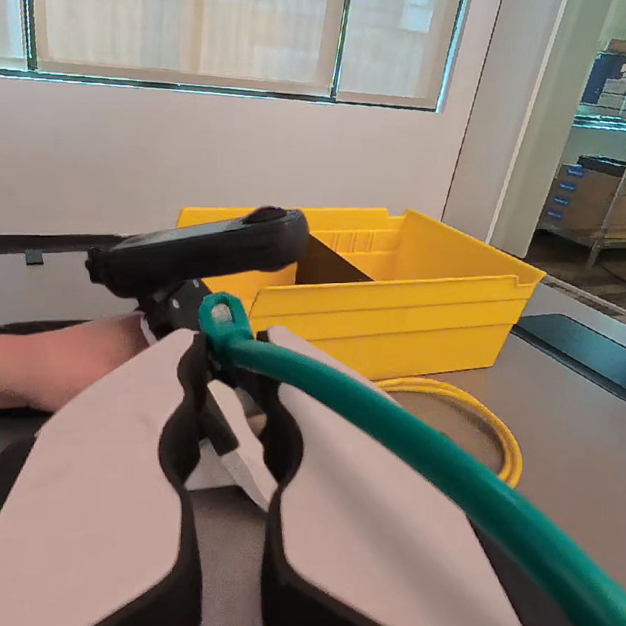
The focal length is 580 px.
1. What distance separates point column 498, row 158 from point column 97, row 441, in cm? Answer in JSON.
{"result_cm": 376.1}
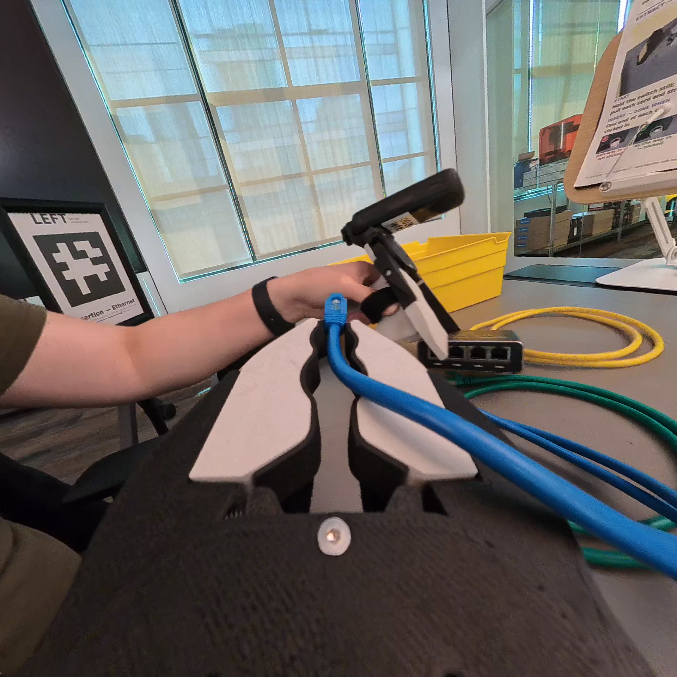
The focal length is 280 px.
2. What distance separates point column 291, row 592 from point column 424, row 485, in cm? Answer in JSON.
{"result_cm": 3.3}
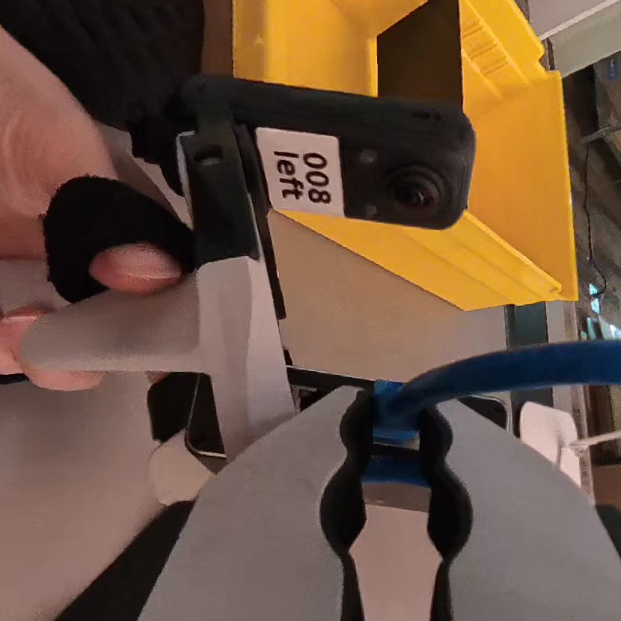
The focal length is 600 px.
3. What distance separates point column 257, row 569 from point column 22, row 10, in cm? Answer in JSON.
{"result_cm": 28.2}
